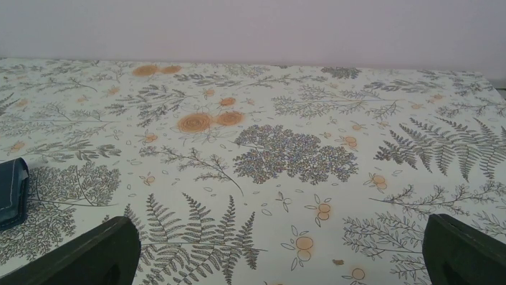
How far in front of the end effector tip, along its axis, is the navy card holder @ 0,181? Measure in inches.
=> 5.4
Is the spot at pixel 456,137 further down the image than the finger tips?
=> no
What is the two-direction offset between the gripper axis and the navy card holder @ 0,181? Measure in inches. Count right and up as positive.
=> (-9.6, -3.4)
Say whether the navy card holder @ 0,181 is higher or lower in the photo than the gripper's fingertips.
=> higher
